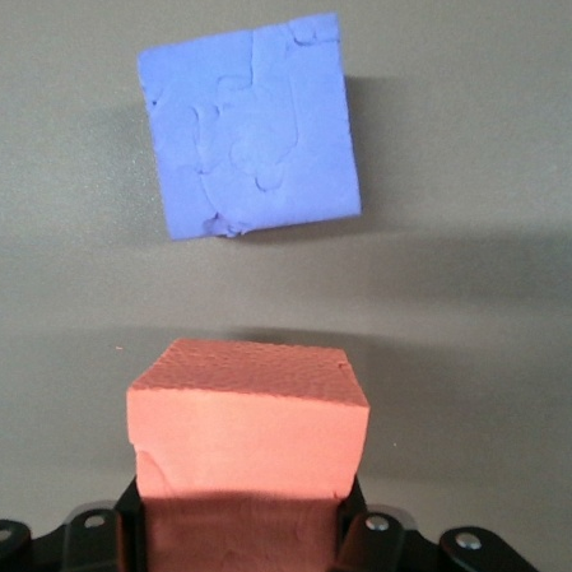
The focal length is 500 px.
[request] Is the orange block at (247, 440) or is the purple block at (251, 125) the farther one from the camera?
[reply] the purple block
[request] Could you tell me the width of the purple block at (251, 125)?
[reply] about 6.0 cm
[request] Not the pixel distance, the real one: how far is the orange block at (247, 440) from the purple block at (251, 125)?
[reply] about 9.2 cm
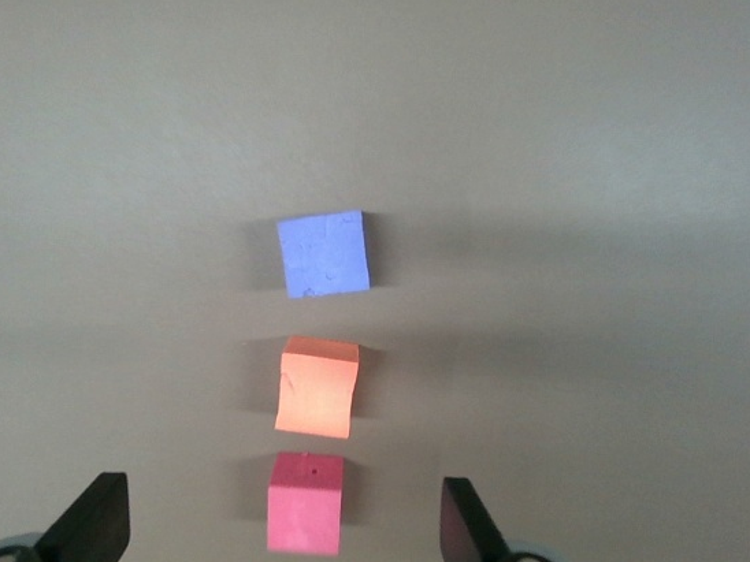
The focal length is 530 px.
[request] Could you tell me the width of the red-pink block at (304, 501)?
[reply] about 6.0 cm
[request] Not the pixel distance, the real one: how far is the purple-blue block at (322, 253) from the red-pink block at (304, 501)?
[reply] about 20.2 cm
